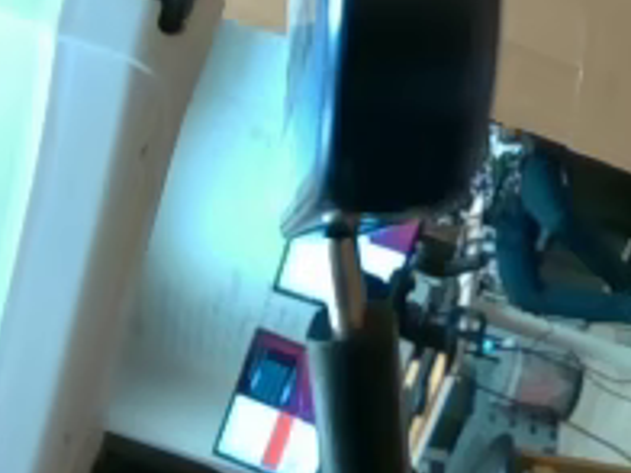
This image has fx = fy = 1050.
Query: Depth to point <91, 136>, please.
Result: 264 mm
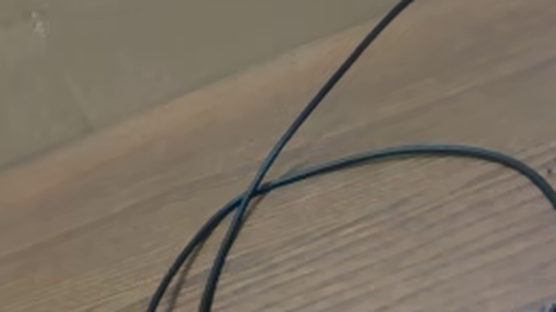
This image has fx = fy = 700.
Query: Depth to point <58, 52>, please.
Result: 611 mm
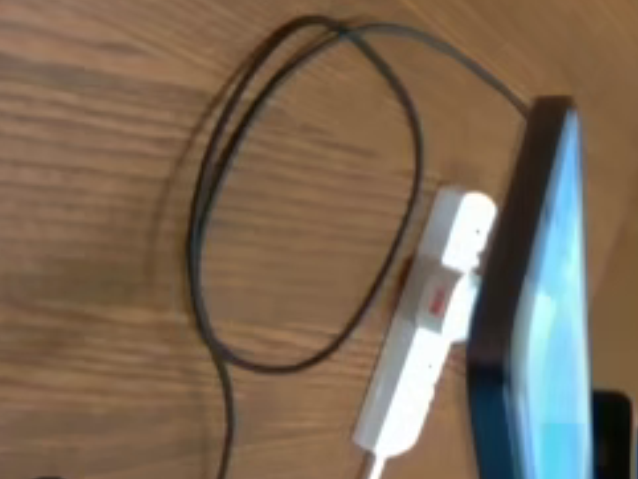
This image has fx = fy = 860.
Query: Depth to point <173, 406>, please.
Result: 499 mm
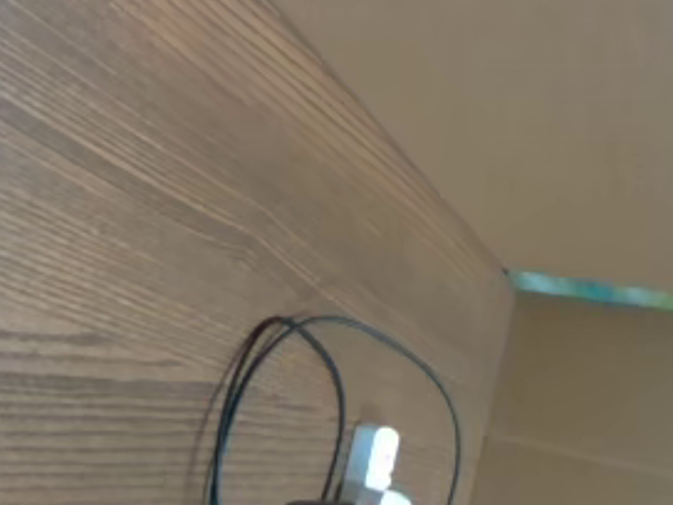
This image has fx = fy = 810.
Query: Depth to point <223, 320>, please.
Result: 561 mm
